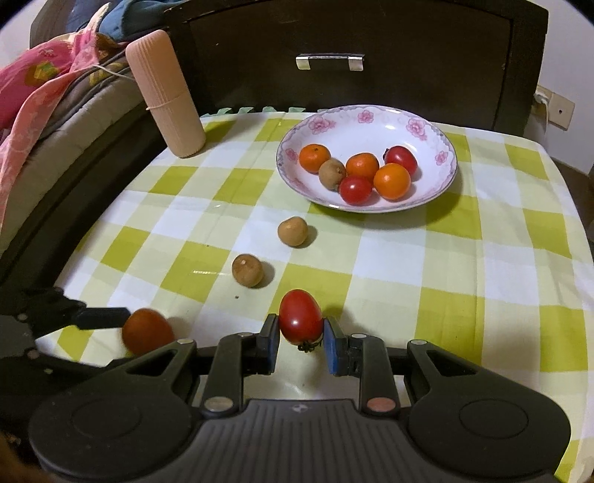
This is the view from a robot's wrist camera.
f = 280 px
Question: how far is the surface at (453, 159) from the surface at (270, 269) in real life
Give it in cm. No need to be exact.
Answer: 20

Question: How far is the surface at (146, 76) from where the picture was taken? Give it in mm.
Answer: 236

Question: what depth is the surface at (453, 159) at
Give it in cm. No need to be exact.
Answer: 22

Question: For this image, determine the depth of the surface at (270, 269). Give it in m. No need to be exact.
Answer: 0.23

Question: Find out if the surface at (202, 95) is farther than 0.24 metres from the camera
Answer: yep

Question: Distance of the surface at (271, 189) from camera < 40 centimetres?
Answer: yep

